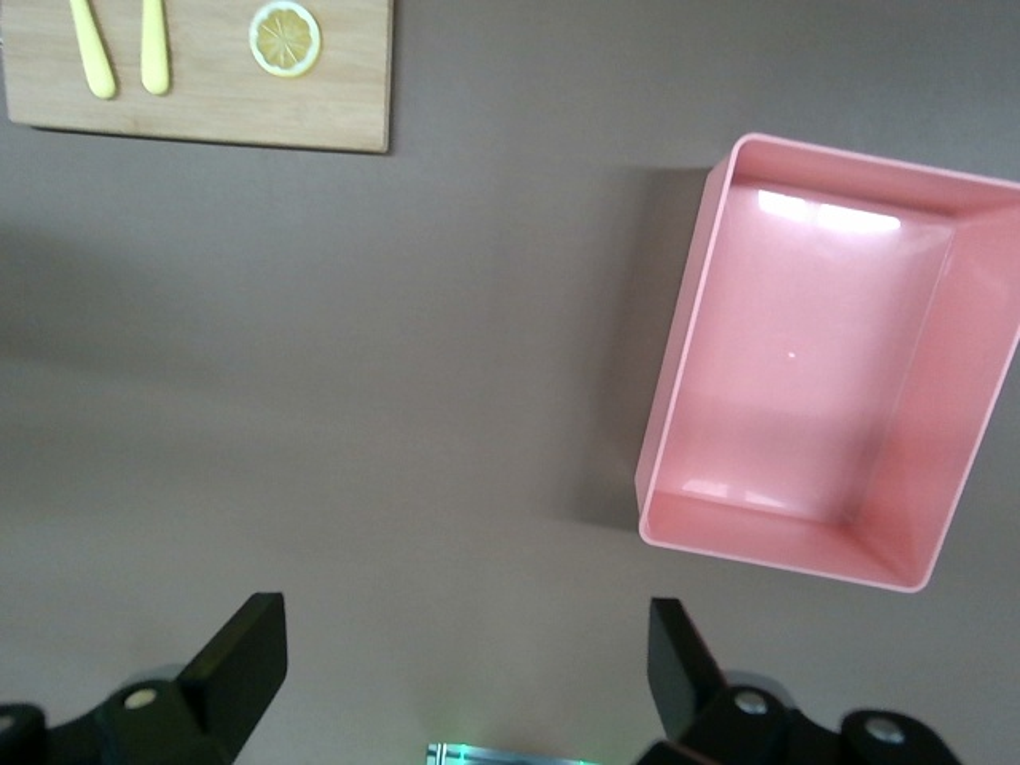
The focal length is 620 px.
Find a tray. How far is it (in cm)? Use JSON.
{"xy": [840, 346], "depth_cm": 55.7}
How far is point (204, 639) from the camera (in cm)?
65.7
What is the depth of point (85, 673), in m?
0.674
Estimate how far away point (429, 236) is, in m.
0.555
